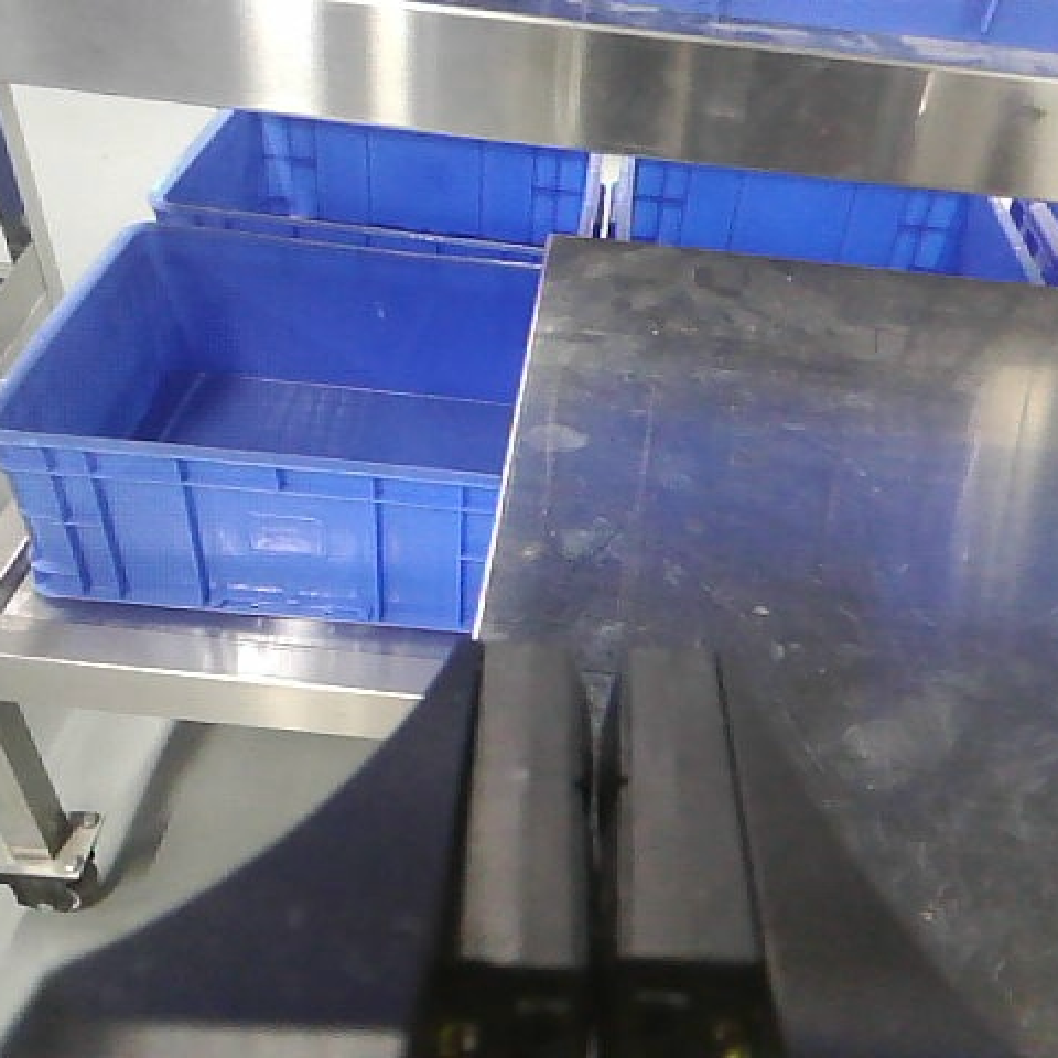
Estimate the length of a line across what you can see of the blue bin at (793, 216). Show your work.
True size ≈ 38.2 cm
Endpoints: (622, 198), (1005, 240)
Size in pixels = √((1005 − 622)² + (240 − 198)²) = 385 px
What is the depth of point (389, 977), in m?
0.064
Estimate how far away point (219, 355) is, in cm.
113.6
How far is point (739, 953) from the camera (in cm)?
7.4
